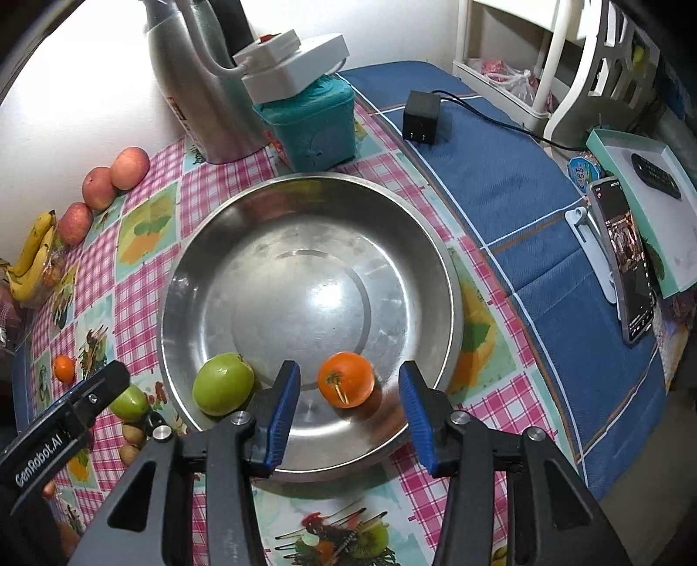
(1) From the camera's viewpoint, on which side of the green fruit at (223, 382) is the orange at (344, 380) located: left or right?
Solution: right
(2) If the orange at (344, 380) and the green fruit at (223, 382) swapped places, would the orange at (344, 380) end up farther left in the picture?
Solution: yes
